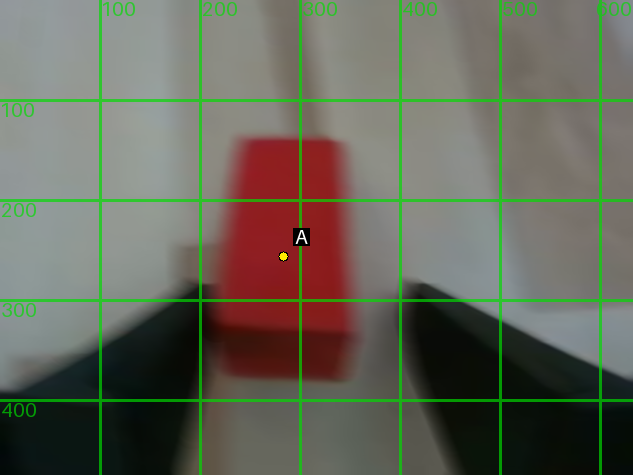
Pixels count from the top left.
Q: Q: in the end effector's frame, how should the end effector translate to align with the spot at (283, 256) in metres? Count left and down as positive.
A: [0.007, -0.015]
